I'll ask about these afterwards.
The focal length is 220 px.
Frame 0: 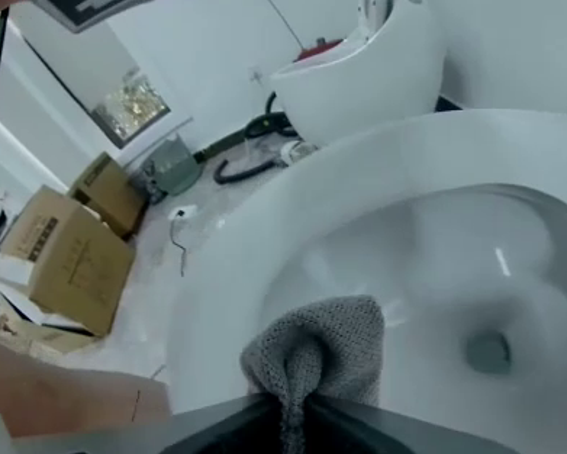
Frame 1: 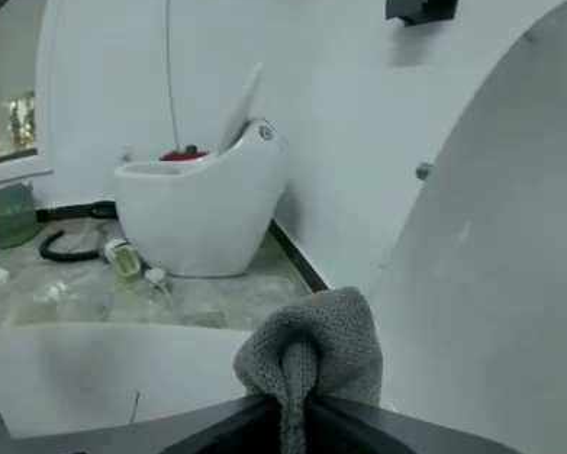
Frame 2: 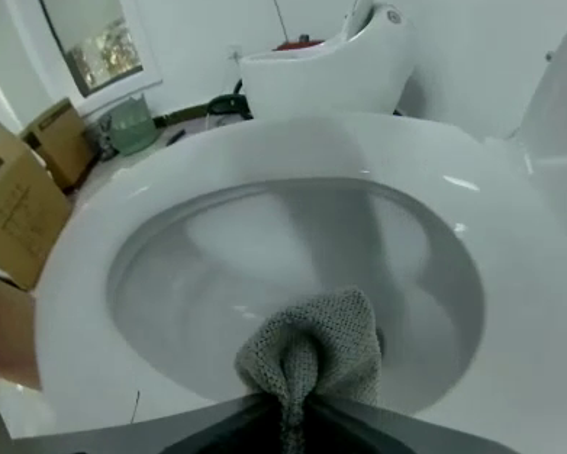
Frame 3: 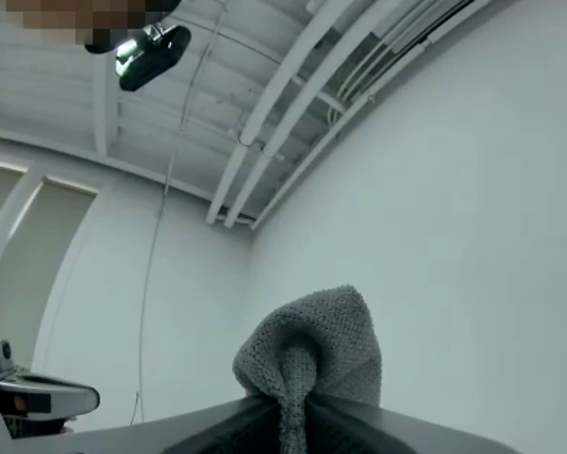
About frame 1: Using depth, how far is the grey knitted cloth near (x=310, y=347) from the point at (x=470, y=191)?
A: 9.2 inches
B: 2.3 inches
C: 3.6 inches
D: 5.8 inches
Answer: D: 5.8 inches
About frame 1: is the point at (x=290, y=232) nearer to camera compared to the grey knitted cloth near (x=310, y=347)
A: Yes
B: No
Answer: B: No
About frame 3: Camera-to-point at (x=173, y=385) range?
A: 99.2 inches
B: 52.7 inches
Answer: B: 52.7 inches
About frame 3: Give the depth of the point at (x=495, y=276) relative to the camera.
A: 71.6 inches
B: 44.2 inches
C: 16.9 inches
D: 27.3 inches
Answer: C: 16.9 inches
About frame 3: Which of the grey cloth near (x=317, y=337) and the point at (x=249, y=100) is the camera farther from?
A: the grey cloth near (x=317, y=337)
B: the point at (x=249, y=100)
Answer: B: the point at (x=249, y=100)
